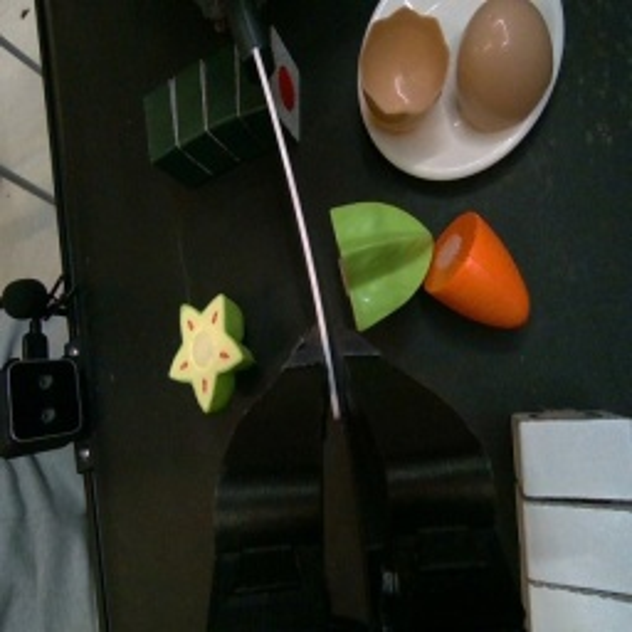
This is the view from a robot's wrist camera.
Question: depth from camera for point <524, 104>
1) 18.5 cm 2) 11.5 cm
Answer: 1)

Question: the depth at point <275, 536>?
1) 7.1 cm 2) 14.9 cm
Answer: 1)

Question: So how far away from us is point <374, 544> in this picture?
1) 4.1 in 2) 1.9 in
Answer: 1)

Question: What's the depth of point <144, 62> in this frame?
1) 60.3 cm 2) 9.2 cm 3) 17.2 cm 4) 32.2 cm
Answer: 4)

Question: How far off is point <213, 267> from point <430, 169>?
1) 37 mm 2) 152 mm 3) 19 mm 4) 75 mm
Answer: 2)

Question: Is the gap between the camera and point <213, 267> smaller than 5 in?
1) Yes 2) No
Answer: 2)

